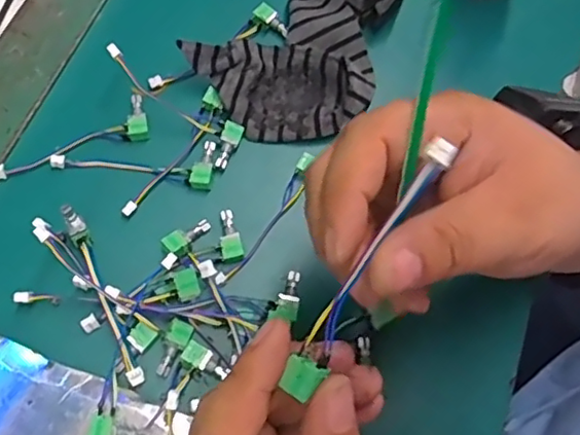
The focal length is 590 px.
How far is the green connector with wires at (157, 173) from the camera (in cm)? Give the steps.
Opposite edges: (47, 162), (193, 150)
Actual size ~ 8.3 cm
Size in the image = sqrt((193 - 47)**2 + (162 - 150)**2) = 146 px
Depth = focal length * actual size / size in the image = 590 * 8.3 / 146 = 33.5 cm
